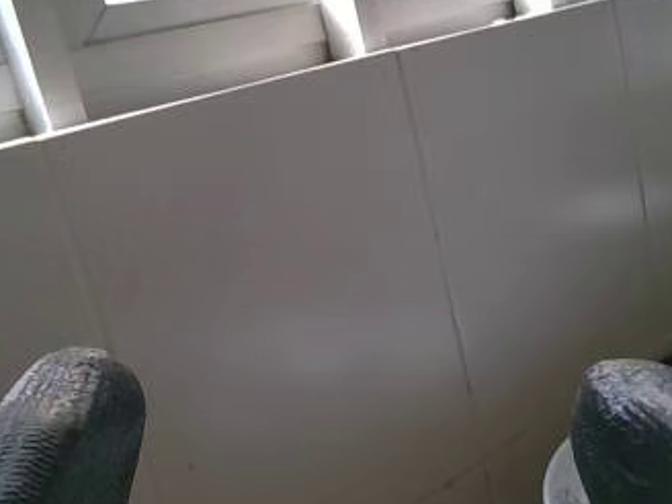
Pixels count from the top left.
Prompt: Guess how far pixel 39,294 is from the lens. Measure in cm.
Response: approximately 32.3 centimetres

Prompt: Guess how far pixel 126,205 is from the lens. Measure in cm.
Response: approximately 34.5 centimetres

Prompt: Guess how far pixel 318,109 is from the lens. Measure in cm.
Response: approximately 40.6 centimetres

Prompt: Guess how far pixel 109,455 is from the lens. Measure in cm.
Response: approximately 8.3 centimetres

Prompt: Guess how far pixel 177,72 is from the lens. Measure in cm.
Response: approximately 45.1 centimetres

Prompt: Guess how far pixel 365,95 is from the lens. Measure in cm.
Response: approximately 42.5 centimetres

